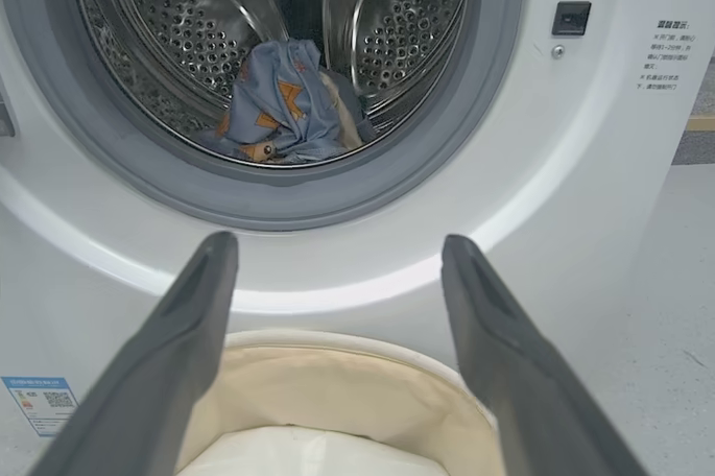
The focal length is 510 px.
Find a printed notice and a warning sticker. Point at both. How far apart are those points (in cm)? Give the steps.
Printed notice: at (672, 39), depth ≈ 31.5 cm
Warning sticker: at (41, 394), depth ≈ 49.6 cm
Offset in the image plane ≈ 59.1 cm
Depth offset = 49.6 − 31.5 = 18.1 cm
Distance = √(offset in the image plane² + depth offset²) = √(59.1² + 18.1²) = 61.8 cm
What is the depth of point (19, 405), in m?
0.509
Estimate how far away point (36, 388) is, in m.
0.493
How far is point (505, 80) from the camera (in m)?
0.349
